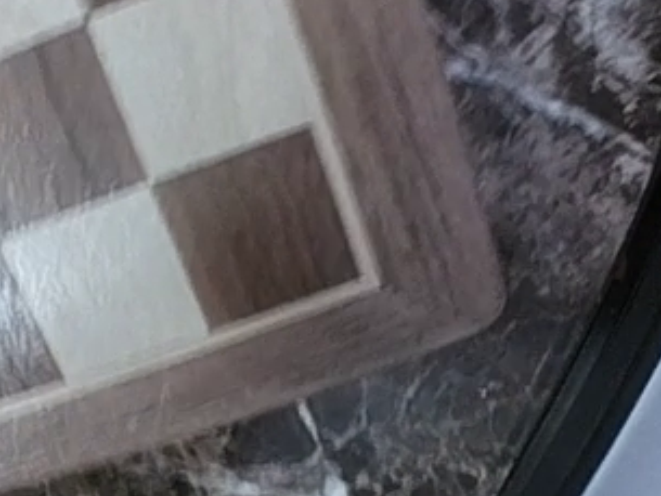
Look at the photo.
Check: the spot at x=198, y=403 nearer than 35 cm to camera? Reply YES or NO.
YES.
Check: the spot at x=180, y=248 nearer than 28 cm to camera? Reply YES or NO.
YES.
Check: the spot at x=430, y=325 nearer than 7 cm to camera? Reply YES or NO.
NO.
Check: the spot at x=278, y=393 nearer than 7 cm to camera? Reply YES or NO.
NO.
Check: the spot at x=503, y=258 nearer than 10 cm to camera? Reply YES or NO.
NO.
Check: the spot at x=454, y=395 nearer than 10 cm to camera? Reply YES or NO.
NO.
